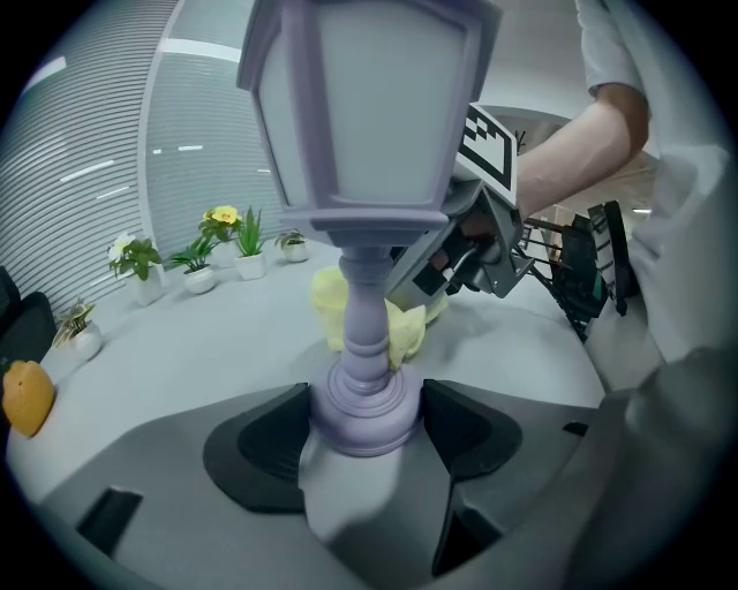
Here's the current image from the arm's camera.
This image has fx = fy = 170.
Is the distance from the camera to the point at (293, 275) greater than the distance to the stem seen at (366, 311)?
yes

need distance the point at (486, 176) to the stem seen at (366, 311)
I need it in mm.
around 102 millimetres

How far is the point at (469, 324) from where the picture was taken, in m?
around 0.185 metres

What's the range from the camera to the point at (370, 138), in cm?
around 2.6 centimetres

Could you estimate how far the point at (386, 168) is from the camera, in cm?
around 3.0 centimetres

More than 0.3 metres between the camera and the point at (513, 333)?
no

